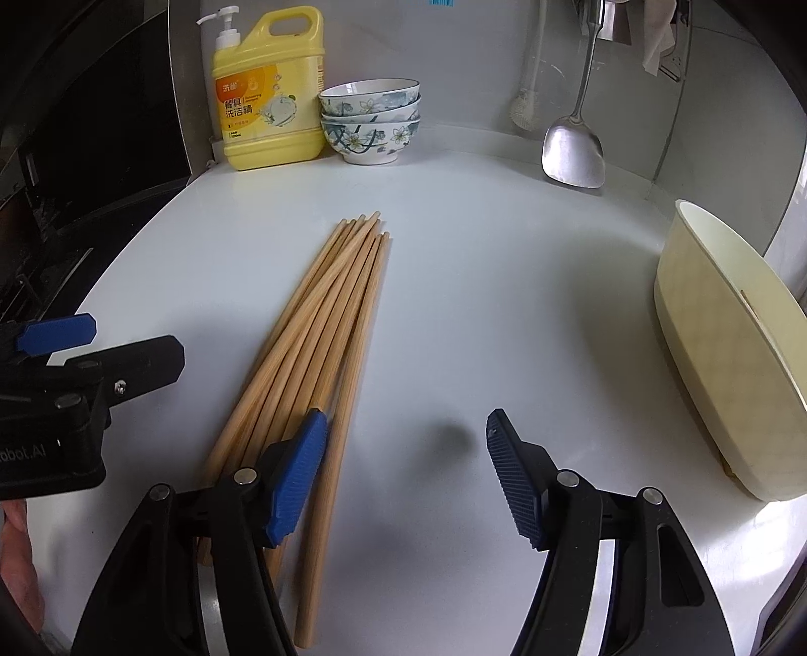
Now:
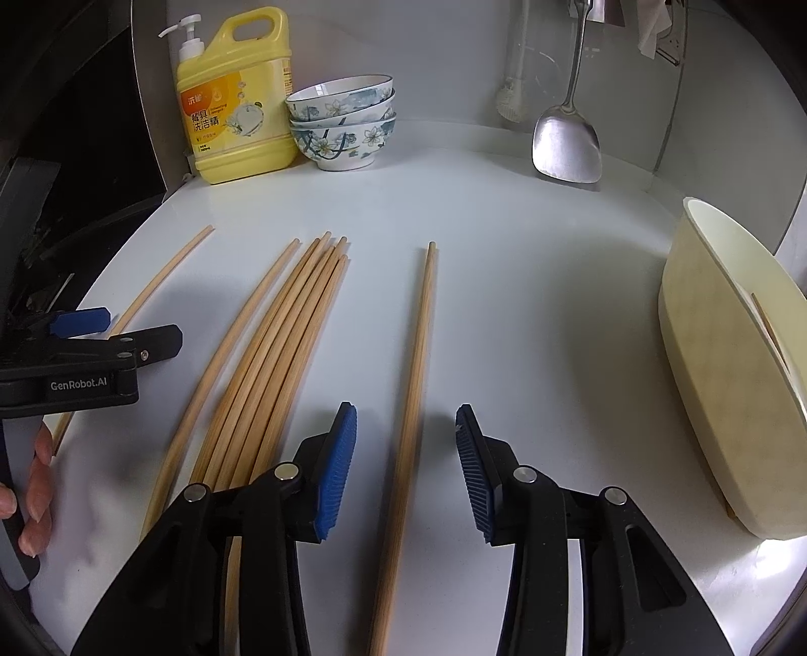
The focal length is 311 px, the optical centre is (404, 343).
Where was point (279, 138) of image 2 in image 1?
[309, 130]
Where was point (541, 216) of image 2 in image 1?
[550, 214]
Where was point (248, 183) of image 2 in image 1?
[274, 172]
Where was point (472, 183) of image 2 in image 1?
[489, 183]
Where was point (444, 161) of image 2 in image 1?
[461, 162]
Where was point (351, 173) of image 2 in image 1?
[376, 168]
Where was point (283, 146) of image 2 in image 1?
[313, 138]
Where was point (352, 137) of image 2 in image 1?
[381, 133]
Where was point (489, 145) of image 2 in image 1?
[502, 150]
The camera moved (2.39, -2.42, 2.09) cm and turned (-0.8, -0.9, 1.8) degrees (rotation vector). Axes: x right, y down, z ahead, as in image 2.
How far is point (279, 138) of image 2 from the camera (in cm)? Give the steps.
In image 1: (309, 130)
Lens distortion: too large to triangulate
Depth ~ 27.7 cm
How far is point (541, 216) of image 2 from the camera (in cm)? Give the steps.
In image 1: (550, 214)
Lens distortion: too large to triangulate
Depth ~ 24.7 cm
